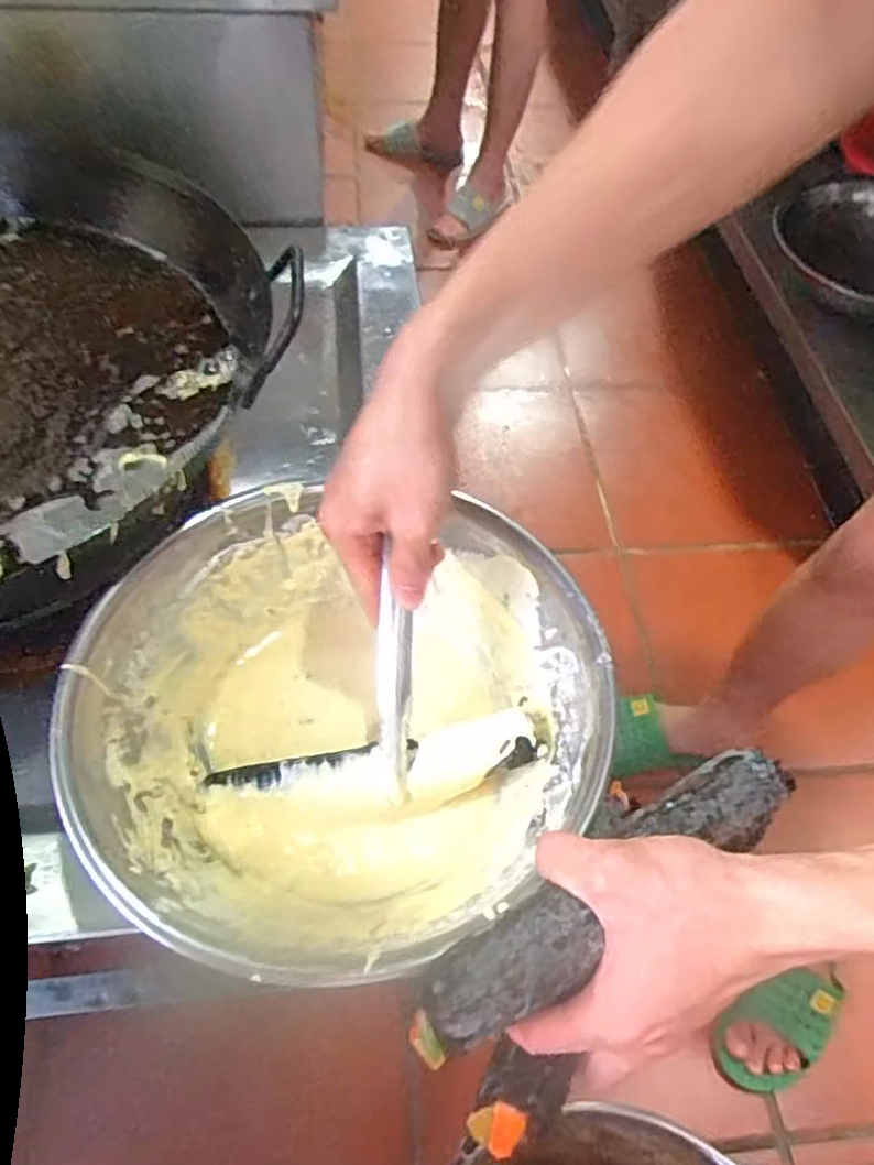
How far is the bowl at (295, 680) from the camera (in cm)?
42.7
